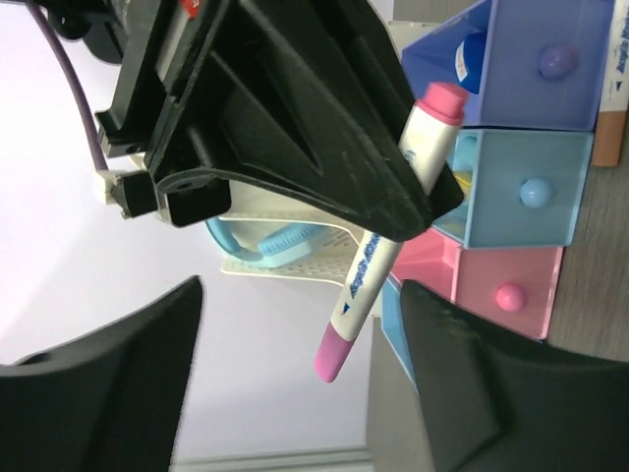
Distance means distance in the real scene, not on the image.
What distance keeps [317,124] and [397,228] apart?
0.04m

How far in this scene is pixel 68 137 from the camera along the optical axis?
1.941 ft

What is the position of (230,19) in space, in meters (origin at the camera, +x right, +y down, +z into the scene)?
(-0.023, -0.060, 0.105)

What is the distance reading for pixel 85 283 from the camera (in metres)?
0.66

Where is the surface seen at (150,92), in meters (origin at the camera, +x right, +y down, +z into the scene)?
(-0.060, -0.053, 0.141)

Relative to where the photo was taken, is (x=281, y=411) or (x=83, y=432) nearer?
(x=83, y=432)

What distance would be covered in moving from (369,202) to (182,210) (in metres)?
0.14

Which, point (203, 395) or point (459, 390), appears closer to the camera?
point (459, 390)

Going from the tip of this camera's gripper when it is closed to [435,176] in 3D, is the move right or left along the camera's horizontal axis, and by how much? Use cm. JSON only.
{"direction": "right", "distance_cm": 3.6}

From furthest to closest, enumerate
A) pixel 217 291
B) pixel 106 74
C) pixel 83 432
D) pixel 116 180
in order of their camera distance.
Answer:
1. pixel 217 291
2. pixel 106 74
3. pixel 116 180
4. pixel 83 432

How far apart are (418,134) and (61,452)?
0.330 ft

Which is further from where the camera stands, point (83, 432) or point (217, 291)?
point (217, 291)

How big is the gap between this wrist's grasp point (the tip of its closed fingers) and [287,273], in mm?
451

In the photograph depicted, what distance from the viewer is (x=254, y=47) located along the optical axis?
0.12 metres

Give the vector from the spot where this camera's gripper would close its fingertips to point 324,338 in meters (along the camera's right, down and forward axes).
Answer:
(0.007, 0.022, 0.004)

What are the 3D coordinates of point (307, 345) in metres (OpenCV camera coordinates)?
(-0.016, 0.208, 0.747)

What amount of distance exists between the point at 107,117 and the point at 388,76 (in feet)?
0.36

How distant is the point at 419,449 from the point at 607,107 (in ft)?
1.54

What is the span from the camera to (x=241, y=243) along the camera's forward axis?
646mm

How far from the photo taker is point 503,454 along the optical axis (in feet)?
0.25

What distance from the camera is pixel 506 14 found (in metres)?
0.21

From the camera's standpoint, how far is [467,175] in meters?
0.35

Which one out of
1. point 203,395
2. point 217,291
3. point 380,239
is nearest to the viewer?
point 380,239

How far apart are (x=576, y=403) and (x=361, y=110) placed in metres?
0.08

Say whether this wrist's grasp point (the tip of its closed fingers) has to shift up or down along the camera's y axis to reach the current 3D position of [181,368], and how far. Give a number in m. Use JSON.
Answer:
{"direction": "down", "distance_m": 0.023}

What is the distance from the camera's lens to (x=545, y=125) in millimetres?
231

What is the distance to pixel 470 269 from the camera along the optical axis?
0.837ft
